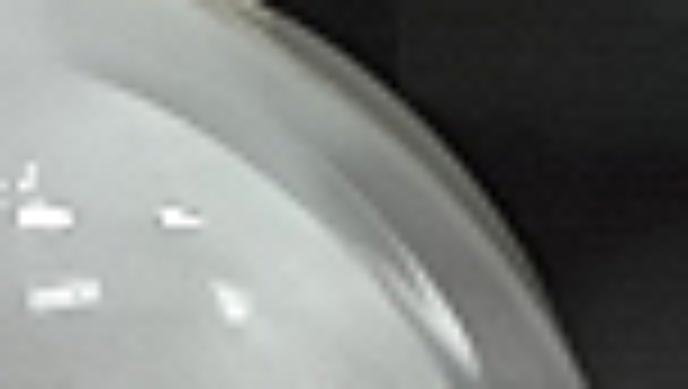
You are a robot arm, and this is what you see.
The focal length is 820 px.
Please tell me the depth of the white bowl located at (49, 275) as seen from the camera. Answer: About 6.8in
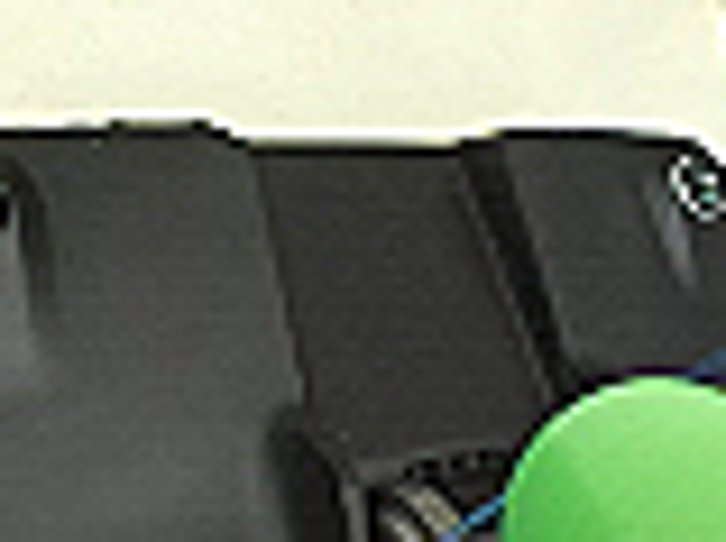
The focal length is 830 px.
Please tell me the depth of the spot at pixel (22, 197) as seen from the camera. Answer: About 17.9in
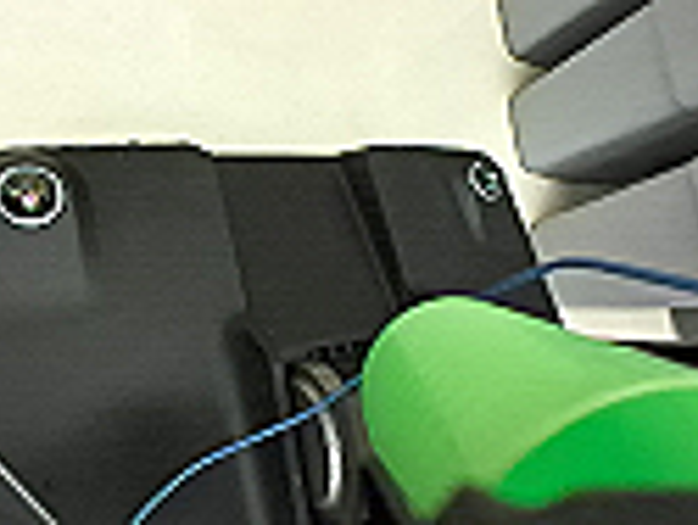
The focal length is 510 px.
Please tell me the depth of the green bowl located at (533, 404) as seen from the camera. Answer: About 5.3in
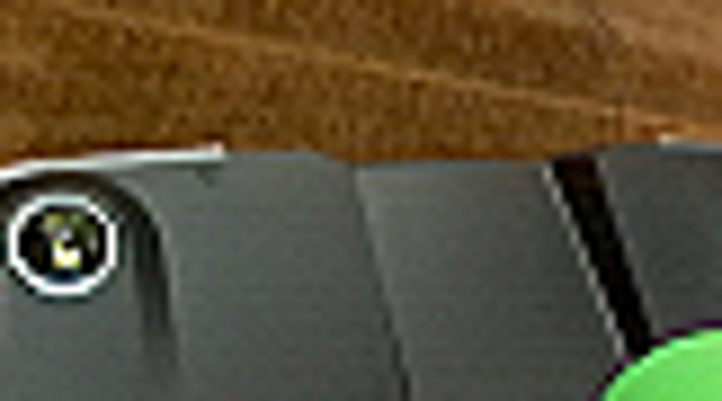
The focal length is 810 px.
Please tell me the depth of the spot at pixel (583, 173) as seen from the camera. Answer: About 23.6in
